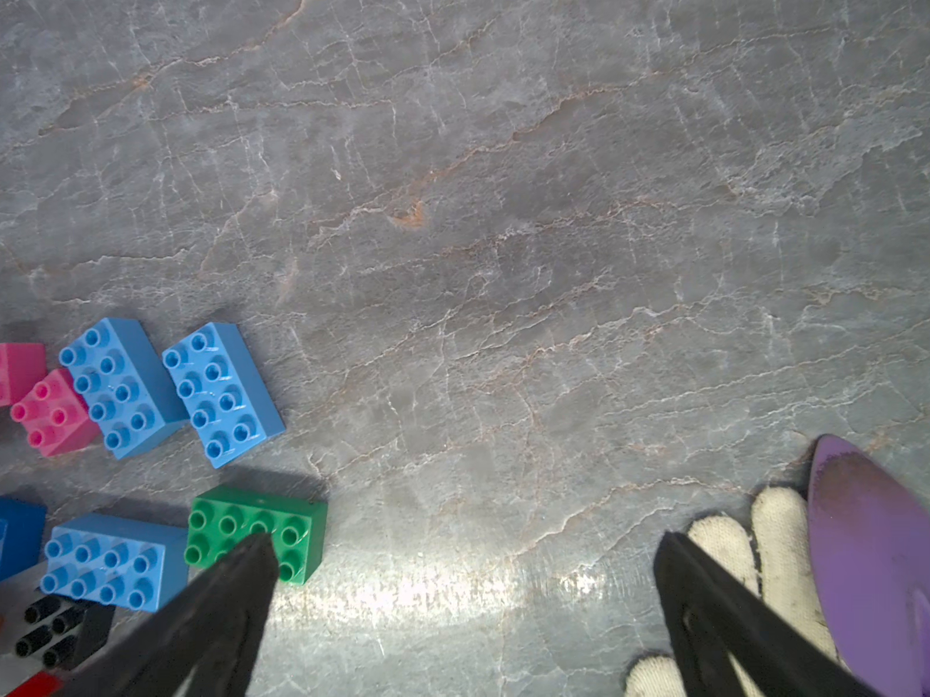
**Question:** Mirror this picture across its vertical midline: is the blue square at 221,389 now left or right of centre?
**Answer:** Right.

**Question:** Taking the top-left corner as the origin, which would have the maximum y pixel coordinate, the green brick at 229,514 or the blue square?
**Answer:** The green brick.

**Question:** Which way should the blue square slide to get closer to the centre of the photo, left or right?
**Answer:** Right.

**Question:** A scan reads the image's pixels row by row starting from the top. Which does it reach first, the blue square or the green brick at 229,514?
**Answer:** The blue square.

